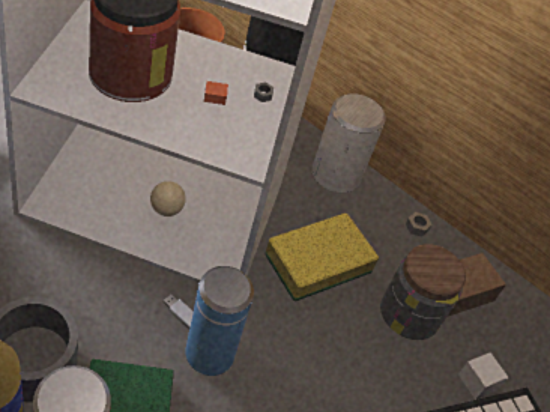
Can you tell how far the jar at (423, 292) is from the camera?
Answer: Close to 87.2 cm.
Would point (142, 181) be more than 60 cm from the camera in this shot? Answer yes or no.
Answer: Yes.
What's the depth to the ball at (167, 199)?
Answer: 93.9 cm, roughly.
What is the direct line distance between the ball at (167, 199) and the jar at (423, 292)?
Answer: They're about 30.4 cm apart.
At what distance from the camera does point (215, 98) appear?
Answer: 82.4 cm.
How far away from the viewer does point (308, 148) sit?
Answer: 109.7 cm.
